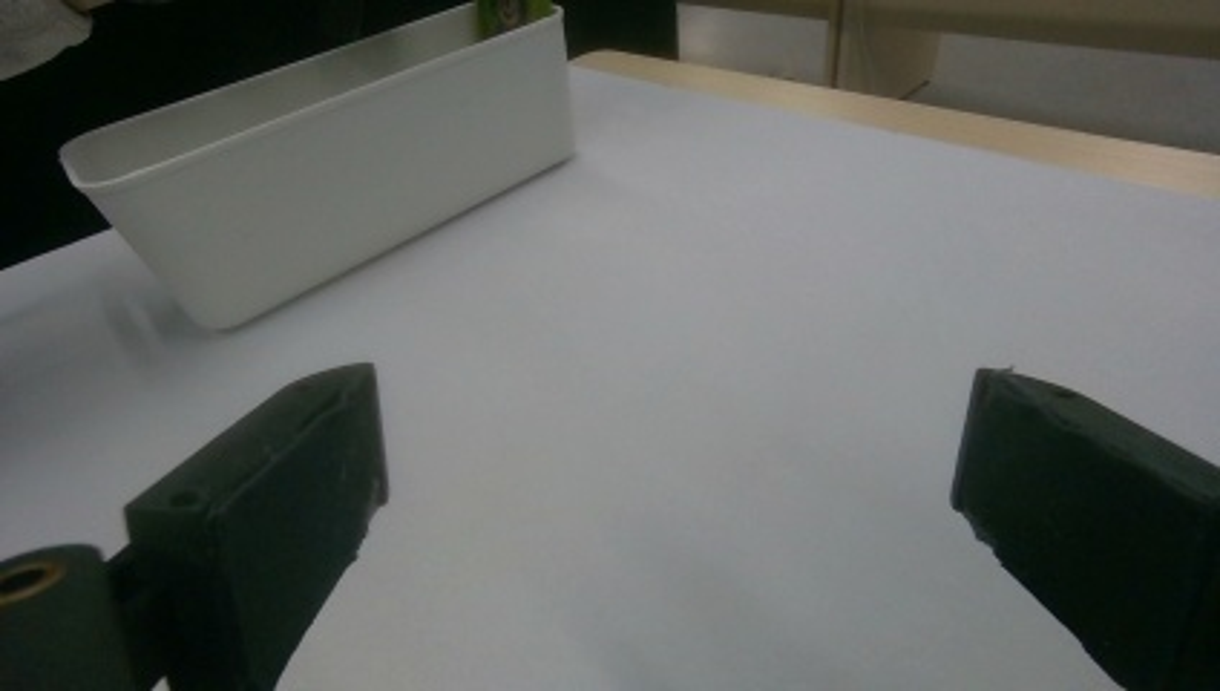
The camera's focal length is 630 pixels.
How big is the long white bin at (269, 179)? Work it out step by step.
Physical size ≈ 25.4 cm
Edge pixels: (128, 240), (567, 92)
Size in pixels = √((567 - 128)² + (240 - 92)²) = 463 px
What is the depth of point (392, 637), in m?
0.199
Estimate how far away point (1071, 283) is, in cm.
27.7
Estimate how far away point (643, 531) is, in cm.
21.6
